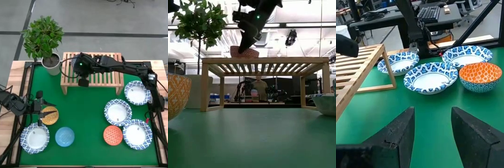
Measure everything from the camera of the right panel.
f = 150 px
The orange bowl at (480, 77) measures one hundred fifteen millimetres across.
